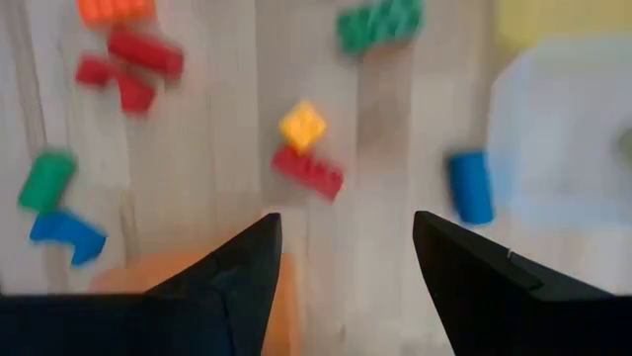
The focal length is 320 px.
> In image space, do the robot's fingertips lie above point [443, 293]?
yes
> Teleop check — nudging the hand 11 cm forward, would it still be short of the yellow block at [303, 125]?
yes
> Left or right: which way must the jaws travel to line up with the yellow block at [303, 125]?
left
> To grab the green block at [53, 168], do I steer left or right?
left
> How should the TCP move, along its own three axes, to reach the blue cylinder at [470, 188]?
right by 11.8 cm; down by 4.6 cm; forward by 15.1 cm
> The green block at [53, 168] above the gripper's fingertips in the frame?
yes
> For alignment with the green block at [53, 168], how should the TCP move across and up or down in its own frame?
left by 27.8 cm; down by 4.9 cm
